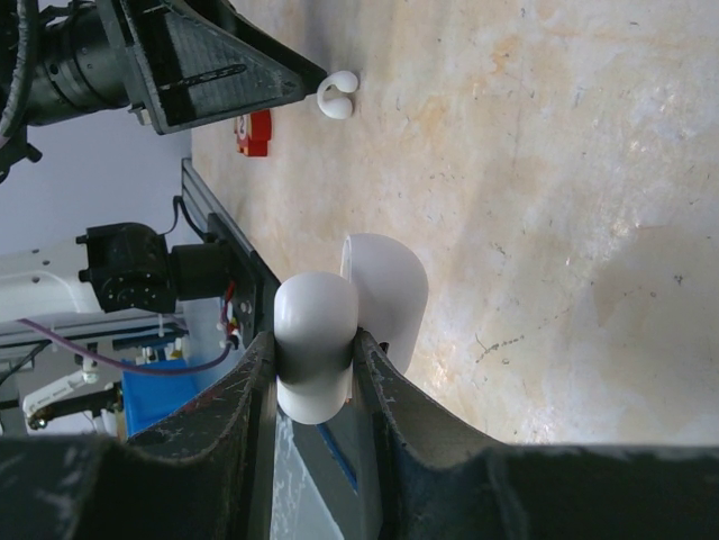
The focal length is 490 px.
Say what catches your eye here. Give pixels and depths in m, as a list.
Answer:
- open charging case [315, 326]: 0.128 m

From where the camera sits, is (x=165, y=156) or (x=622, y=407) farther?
(x=165, y=156)

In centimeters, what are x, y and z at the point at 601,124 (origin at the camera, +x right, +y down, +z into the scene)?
(7.8, -4.7, 16.0)

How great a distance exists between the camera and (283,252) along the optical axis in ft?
1.383

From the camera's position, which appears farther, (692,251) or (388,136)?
(388,136)

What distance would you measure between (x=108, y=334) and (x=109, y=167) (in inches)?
11.73

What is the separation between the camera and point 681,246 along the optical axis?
0.143 m

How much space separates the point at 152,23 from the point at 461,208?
0.191 m

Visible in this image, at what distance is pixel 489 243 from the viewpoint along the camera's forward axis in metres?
0.209

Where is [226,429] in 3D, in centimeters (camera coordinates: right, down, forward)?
(-2.1, 2.5, 7.6)

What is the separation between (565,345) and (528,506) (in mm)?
162

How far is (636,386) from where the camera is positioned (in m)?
0.159

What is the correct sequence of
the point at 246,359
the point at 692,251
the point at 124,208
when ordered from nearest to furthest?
the point at 246,359
the point at 692,251
the point at 124,208

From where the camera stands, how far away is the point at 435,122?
0.231m

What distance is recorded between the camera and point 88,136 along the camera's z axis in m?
0.689

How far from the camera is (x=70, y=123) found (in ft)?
2.195

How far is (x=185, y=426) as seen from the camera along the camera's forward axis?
76 mm

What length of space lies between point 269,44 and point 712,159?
0.832 feet
